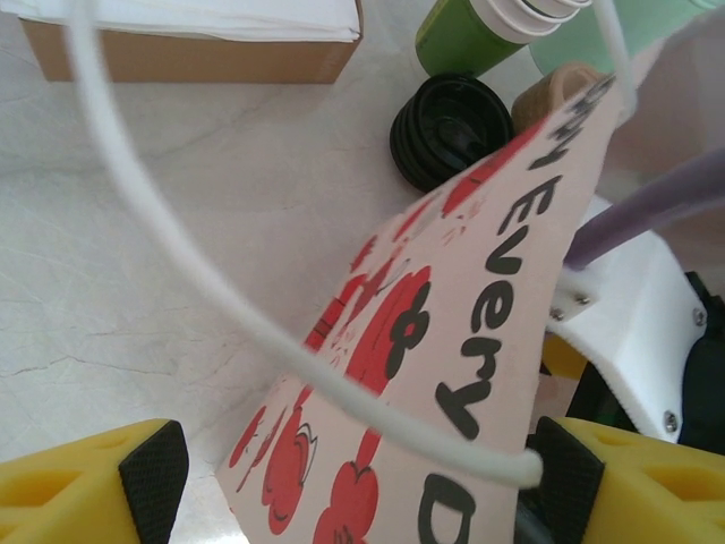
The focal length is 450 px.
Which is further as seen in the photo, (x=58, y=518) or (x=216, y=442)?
(x=216, y=442)

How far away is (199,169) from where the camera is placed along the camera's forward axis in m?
0.314

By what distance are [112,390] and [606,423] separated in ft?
0.880

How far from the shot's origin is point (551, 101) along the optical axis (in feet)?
1.125

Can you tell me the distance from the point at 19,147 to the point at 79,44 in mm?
75

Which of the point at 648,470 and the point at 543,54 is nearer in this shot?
the point at 648,470

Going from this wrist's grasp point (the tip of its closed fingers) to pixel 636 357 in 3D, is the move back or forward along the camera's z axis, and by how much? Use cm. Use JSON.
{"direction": "forward", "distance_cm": 2.9}

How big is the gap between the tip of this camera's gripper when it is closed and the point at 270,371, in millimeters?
232

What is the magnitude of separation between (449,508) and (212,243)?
261mm

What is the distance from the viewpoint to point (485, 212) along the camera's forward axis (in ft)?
0.445

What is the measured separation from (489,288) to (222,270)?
0.772 ft

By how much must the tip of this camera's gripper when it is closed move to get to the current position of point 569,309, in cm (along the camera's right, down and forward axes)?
(5.6, -2.6, 2.4)

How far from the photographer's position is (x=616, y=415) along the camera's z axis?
0.430 feet

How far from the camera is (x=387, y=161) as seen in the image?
0.377 metres

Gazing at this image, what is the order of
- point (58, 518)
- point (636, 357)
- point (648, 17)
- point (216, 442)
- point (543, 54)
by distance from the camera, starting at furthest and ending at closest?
point (543, 54), point (648, 17), point (216, 442), point (636, 357), point (58, 518)

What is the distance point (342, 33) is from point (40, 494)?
12.33 inches

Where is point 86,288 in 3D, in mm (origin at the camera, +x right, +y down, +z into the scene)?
(-168, 9, 276)

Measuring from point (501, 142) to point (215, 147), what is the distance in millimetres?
220

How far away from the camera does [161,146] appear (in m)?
0.306

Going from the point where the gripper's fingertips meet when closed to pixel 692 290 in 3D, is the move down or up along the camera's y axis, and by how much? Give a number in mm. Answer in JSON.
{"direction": "up", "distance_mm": 30}

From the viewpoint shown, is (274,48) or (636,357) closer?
(636,357)

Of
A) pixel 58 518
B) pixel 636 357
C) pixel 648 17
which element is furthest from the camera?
pixel 648 17

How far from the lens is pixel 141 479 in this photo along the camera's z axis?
0.075 meters

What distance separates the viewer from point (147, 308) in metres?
0.288

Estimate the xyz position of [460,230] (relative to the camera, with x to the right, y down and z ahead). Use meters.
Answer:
(0.034, -0.014, 0.146)

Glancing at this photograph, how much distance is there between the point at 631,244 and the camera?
131 millimetres

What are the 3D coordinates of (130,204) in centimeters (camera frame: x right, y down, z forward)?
(-14.9, -4.6, 29.3)
